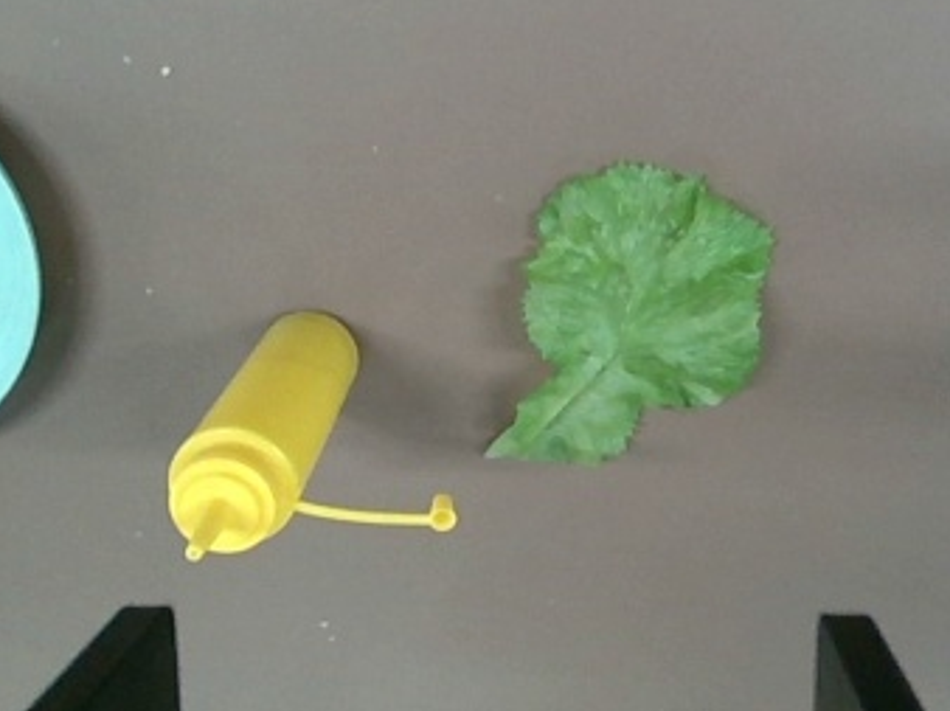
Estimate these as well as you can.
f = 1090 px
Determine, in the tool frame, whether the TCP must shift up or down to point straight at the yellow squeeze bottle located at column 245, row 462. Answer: Move the gripper down.
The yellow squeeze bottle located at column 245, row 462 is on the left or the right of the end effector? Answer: Going by the photo, left.
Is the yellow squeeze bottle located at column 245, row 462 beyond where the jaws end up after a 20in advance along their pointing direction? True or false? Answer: False.
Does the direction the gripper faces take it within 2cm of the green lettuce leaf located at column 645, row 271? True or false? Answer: False.
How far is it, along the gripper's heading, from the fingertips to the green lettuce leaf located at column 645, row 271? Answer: Around 34.3cm forward.
